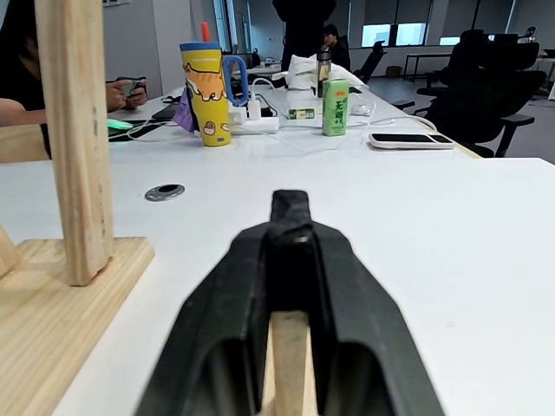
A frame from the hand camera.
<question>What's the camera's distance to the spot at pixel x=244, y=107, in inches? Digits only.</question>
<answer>27.8</answer>
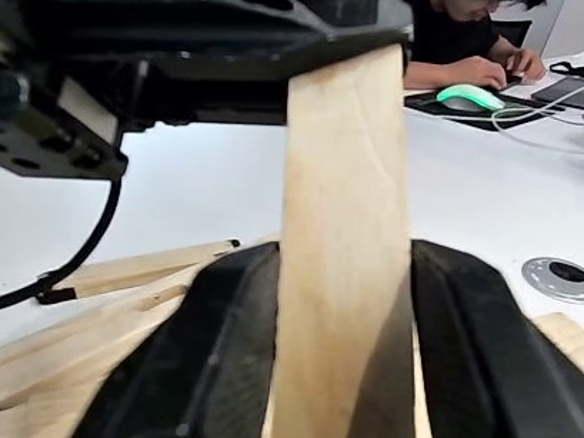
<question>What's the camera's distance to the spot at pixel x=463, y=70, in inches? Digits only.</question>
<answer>37.2</answer>
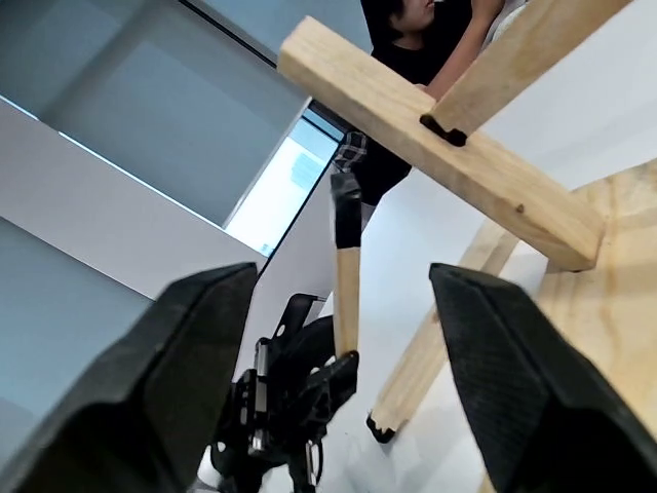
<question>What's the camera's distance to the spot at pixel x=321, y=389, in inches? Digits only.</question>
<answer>7.7</answer>
